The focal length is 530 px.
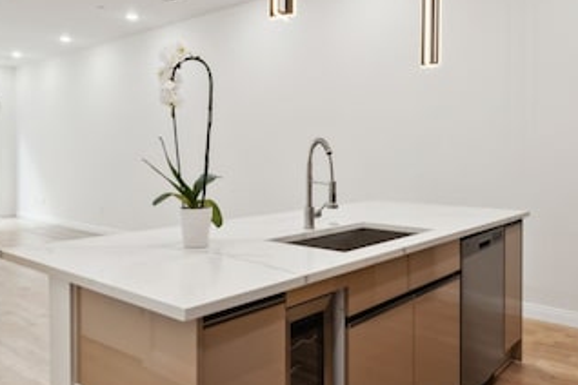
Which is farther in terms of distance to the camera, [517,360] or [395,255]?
[517,360]

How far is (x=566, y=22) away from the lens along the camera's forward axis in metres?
3.61

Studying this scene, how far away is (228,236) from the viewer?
2.21 m

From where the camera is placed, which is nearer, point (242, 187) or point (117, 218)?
point (242, 187)

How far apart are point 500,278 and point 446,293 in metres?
0.69

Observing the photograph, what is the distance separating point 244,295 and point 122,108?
6.56 meters

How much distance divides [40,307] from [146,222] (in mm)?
3089

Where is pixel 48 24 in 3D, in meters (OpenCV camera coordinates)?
(-3.06, -2.14, 6.48)

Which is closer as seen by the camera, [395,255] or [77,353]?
[77,353]

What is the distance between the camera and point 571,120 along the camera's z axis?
364 centimetres

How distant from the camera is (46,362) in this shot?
3139mm

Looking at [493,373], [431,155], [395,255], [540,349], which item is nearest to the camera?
[395,255]

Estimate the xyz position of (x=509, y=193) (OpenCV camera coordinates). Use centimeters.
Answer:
(164, 0, 395)

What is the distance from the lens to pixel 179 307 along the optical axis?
1.21 m

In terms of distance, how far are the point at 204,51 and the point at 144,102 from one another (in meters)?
1.30

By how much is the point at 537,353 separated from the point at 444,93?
78.4 inches

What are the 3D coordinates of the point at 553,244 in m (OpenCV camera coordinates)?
(1.86, 0.35, 3.78)

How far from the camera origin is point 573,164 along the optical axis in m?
3.66

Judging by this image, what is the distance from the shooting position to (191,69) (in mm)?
6362

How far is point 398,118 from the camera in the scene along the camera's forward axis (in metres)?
4.47

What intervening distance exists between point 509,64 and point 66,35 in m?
5.87

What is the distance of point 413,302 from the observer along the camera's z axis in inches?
82.8

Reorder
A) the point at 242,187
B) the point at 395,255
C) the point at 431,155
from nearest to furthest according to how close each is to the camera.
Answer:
the point at 395,255
the point at 431,155
the point at 242,187
